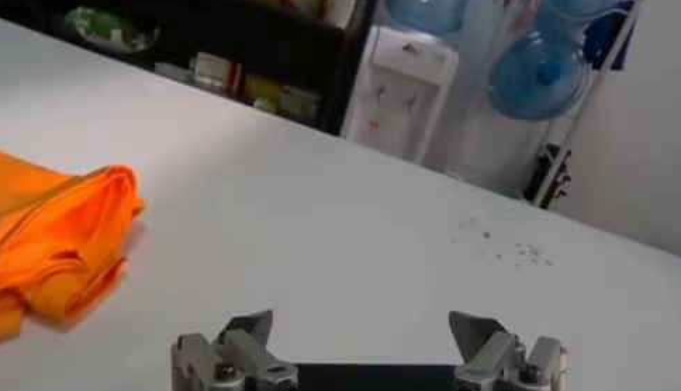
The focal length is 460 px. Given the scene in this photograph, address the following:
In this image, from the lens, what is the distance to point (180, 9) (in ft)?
6.312

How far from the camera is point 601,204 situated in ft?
6.307

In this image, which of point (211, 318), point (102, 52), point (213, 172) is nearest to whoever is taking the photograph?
point (211, 318)

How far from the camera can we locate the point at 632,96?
174.3cm

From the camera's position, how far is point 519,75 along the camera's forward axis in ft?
4.667

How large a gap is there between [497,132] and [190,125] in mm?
1565

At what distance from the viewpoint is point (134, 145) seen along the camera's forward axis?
468 millimetres

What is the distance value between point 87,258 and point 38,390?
8.6cm

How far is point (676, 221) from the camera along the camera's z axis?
189.1 centimetres

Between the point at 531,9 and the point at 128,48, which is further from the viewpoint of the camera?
the point at 128,48

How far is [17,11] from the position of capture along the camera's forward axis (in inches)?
73.26

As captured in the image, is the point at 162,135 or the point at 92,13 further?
the point at 92,13

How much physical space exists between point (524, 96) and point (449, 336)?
4.130ft

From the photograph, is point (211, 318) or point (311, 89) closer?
point (211, 318)

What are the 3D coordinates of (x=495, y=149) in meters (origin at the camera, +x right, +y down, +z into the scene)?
(0.640, -0.187, 1.904)

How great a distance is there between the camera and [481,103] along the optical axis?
1.851 m

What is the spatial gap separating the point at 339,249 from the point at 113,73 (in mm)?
449

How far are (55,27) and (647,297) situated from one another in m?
2.158

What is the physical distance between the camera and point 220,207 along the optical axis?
408 mm

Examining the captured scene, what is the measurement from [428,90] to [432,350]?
1.303 m

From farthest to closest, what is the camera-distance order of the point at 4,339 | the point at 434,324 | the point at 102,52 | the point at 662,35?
the point at 102,52
the point at 662,35
the point at 434,324
the point at 4,339

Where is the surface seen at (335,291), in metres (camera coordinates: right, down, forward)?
(-0.004, 0.073, 0.346)

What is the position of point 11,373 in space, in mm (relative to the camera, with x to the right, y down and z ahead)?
(-159, 86, 218)
